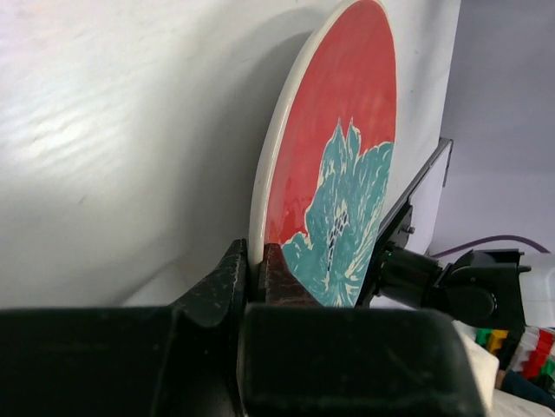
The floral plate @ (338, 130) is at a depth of 0.20 meters.
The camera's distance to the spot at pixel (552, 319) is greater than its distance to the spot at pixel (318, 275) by 0.07 meters.
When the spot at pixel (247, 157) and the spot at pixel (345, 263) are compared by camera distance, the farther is the spot at pixel (345, 263).
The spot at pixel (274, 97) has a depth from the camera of 0.18 meters.
